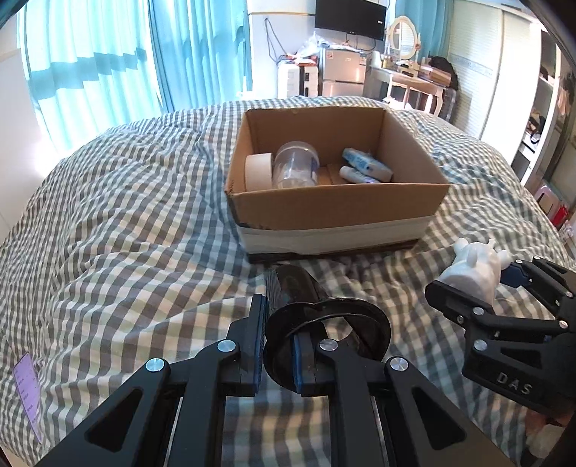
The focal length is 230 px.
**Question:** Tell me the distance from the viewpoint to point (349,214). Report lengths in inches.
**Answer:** Its depth is about 8.0 inches.

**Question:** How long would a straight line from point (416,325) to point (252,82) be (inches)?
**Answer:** They're about 90.0 inches apart.

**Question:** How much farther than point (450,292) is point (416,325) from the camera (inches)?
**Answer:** Around 3.4 inches, I think.

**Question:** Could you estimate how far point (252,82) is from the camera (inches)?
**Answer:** 72.6 inches or so.

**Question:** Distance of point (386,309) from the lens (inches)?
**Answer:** Approximately 8.5 inches.

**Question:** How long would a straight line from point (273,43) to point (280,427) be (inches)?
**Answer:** ~92.9 inches

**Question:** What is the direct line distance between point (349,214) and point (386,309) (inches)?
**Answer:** It comes to 4.2 inches.

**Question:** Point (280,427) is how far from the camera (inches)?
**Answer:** The camera is 4.5 inches from point (280,427).

